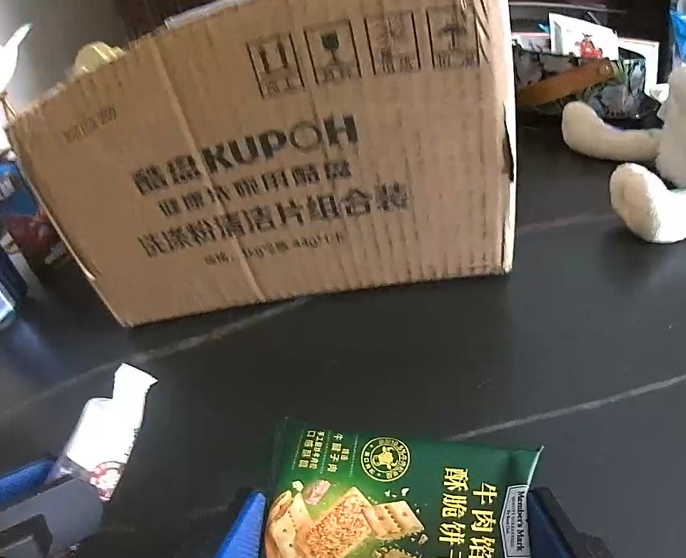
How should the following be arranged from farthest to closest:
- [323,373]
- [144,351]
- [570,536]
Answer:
[144,351] > [323,373] > [570,536]

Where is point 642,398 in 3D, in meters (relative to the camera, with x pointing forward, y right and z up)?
(0.141, 0.119, -0.042)

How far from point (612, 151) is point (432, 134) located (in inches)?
8.56

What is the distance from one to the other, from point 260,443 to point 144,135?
14.1 cm

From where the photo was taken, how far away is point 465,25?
0.136 m

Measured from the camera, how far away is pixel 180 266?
0.727ft

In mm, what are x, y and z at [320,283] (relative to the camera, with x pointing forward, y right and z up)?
(225, -12, -2)

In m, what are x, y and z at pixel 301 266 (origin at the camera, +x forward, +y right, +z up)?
(0.218, -0.020, 0.006)

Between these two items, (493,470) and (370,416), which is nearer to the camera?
(493,470)

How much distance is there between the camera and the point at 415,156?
0.572 feet

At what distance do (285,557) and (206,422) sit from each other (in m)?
0.100

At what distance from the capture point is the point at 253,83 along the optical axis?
158mm

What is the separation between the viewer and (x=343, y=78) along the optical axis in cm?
15.4

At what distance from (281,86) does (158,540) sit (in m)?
0.182

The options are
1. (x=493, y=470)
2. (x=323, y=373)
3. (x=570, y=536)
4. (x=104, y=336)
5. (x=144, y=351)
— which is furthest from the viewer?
(x=104, y=336)

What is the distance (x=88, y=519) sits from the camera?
9.3 centimetres

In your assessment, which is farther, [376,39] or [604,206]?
[604,206]

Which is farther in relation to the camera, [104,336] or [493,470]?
[104,336]

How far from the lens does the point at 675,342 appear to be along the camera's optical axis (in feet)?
0.513

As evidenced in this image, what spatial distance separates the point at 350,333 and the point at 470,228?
74mm

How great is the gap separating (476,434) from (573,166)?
24.2 cm

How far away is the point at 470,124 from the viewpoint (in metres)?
0.162

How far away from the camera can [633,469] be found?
120 millimetres
